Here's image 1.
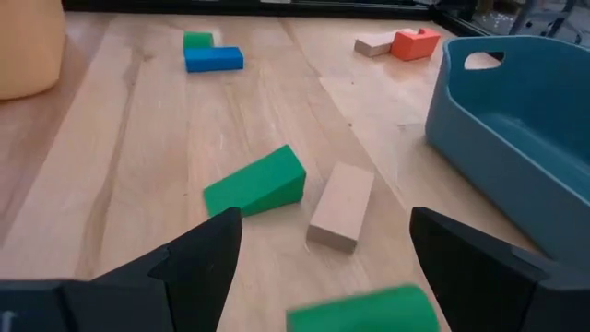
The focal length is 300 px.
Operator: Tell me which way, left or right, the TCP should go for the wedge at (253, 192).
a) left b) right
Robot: a
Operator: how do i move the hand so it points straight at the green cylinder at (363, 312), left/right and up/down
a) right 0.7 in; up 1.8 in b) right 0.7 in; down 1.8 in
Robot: b
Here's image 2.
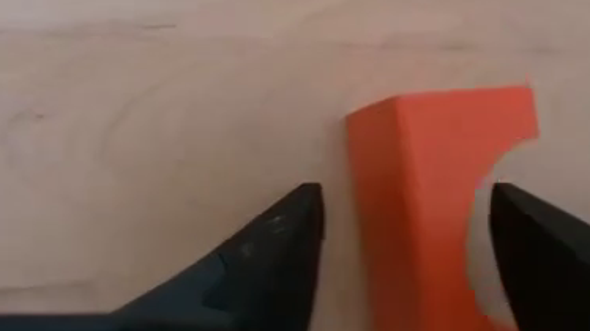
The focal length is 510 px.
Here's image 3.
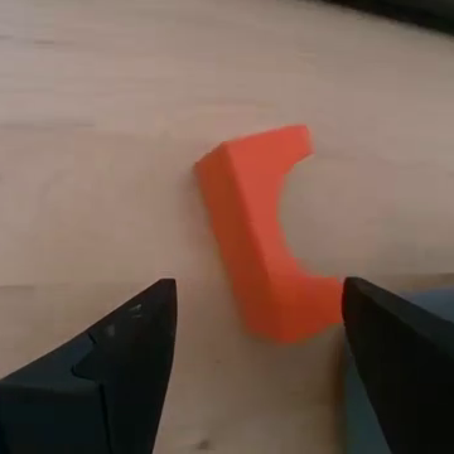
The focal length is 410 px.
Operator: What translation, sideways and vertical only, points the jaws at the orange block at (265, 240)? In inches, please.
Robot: right 0.1 in; up 0.4 in
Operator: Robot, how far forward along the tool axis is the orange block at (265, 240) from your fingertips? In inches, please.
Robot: 0.7 in
